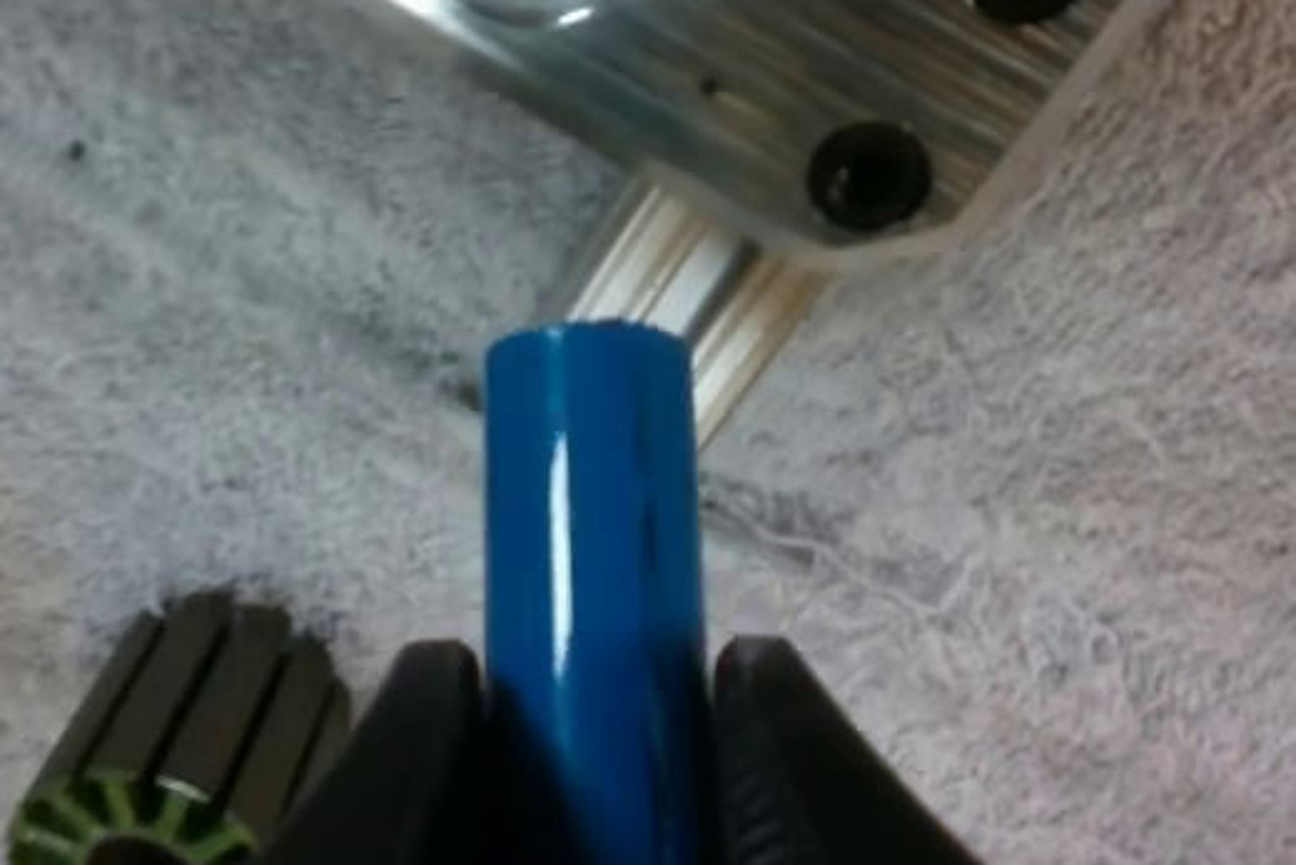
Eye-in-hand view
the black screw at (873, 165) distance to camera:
13.2 cm.
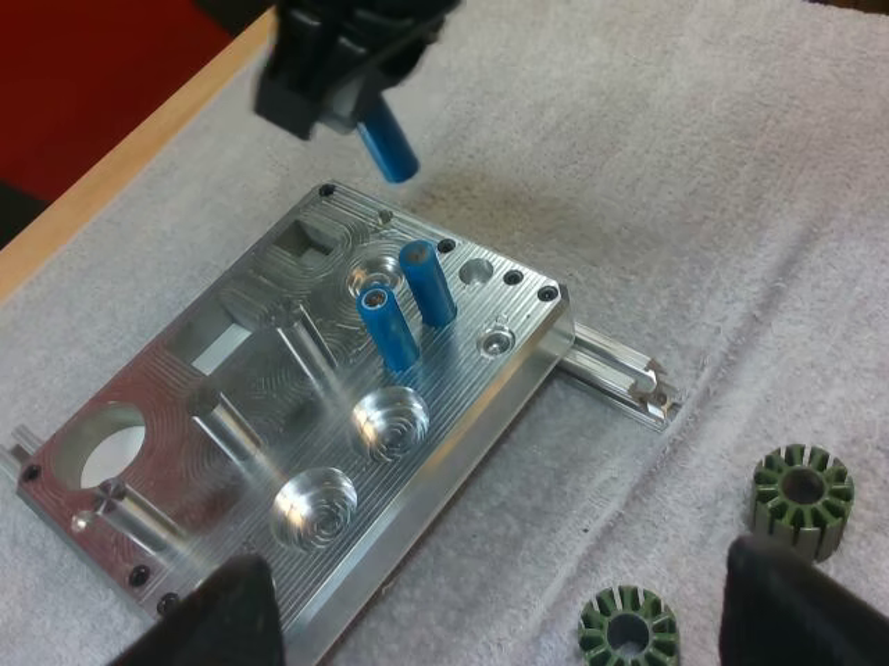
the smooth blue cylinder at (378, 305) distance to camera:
38.2 cm.
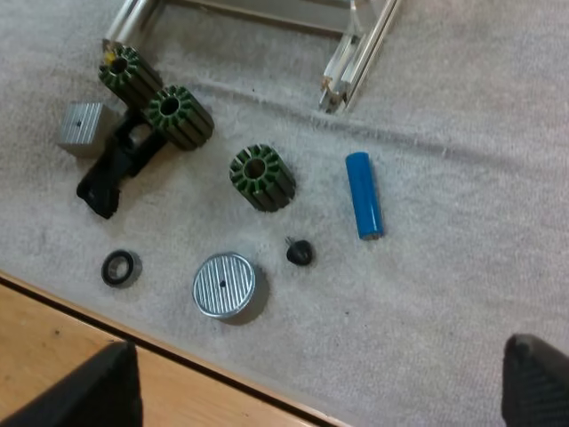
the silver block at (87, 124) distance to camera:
47.2 cm.
